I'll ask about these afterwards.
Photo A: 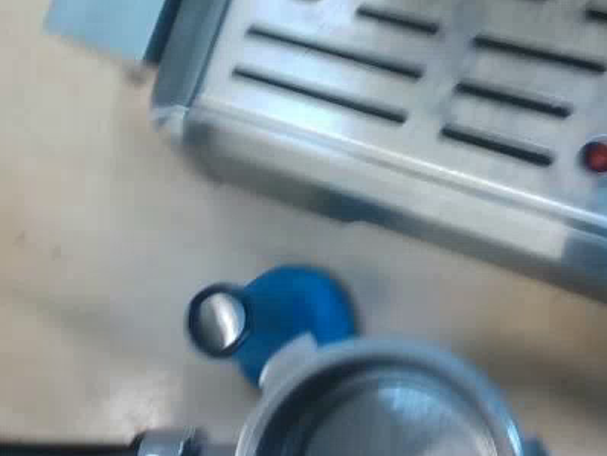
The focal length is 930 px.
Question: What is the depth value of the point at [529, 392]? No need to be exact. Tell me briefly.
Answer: 32 centimeters.

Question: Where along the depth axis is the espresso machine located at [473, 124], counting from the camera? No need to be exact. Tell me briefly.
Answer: Roughly 29 centimeters.

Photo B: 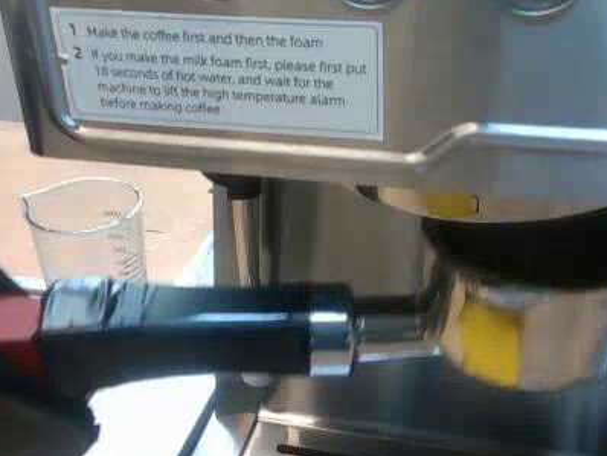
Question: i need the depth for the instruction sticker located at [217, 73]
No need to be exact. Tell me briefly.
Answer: About 20 centimeters.

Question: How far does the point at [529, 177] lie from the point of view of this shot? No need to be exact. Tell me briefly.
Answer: 19 centimeters from the camera.

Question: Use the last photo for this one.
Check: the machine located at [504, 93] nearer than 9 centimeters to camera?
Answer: no

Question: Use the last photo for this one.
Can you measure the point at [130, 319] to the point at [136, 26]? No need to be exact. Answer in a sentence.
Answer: I get 8 centimeters.

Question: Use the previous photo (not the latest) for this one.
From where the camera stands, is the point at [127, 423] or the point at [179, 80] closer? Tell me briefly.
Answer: The point at [179, 80], I think.

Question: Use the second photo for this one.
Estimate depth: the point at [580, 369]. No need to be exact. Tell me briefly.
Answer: About 24 centimeters.

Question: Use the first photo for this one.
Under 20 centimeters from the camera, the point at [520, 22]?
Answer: no

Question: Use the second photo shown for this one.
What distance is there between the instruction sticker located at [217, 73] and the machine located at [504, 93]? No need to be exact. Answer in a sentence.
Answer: I get 6 centimeters.

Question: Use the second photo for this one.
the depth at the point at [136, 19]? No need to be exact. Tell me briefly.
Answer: 19 centimeters or so.

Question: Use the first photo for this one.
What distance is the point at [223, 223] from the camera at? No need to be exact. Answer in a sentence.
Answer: The point at [223, 223] sits about 38 centimeters away.

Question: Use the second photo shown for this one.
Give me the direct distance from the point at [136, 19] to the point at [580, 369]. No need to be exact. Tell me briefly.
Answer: approx 14 centimeters

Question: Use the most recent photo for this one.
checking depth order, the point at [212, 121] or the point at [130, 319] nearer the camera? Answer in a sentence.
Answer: The point at [212, 121] is closer.

